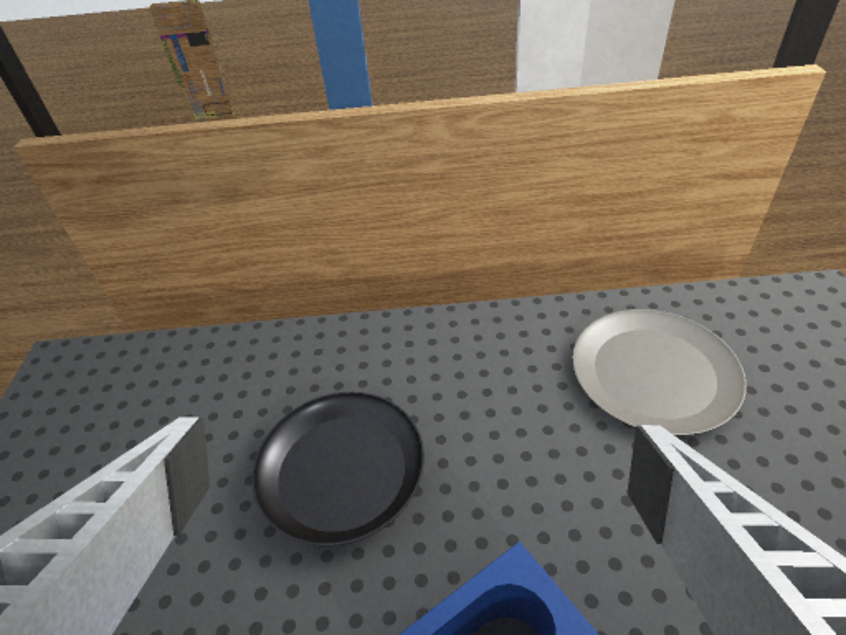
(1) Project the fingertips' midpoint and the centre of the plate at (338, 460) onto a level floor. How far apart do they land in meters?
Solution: 0.201
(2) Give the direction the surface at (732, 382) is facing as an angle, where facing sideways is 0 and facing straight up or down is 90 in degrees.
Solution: 69
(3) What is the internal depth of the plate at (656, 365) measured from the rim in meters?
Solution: 0.008
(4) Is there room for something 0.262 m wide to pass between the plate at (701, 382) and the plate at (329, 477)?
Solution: no
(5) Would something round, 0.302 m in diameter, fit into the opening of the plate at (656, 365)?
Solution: no
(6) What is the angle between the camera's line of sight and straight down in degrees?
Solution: 46
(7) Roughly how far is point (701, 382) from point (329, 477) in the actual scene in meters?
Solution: 0.333
